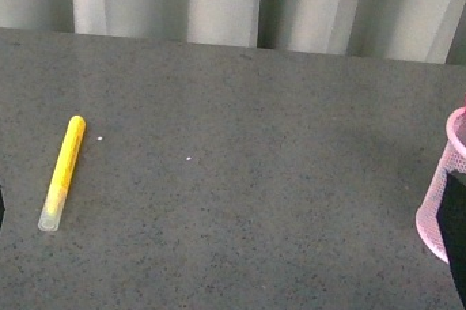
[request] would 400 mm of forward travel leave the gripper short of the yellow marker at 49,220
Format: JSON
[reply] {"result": false}
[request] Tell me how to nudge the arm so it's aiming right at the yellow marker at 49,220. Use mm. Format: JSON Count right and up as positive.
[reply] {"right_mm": -98, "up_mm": -234}
